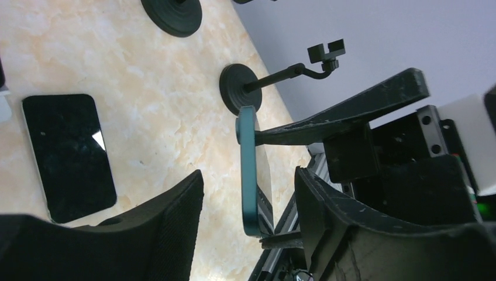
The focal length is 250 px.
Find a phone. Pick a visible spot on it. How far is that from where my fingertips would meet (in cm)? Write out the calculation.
Where the fingertips would meet: pixel (252, 173), depth ≈ 14.9 cm
Phone: pixel (61, 116), depth ≈ 28.9 cm
Ahead = object depth - fingertip depth = 28.9 - 14.9 = 14.0 cm
Right of the fingertips ≈ -22.1 cm
Down from the fingertips ≈ -4.7 cm
Straight-line distance = sqrt(ahead^2 + right^2 + down^2) = sqrt(14.0^2 + (-22.1)^2 + (-4.7)^2) = 26.6 cm
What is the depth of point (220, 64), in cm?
50.5
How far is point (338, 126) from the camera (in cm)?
19.0
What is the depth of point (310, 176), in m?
0.127
